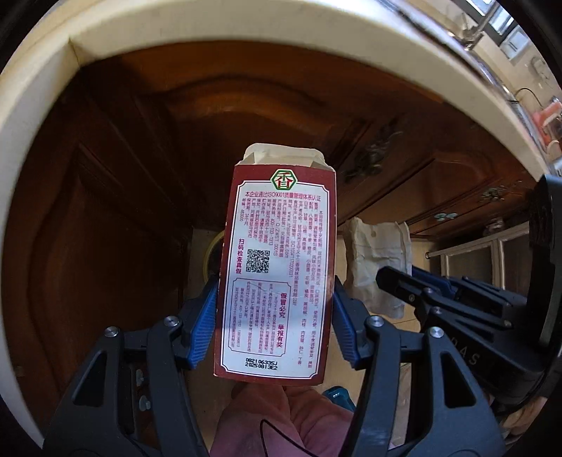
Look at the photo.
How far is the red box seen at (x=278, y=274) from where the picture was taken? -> It's 101 millimeters away.
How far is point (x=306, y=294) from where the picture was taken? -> It's 98 millimeters away.
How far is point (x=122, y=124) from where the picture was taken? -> It's 186 millimeters away.
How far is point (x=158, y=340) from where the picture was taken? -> It's 62 millimeters away.
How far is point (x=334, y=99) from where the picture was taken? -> It's 167 millimeters away.
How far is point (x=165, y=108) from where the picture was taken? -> It's 177 millimeters away.
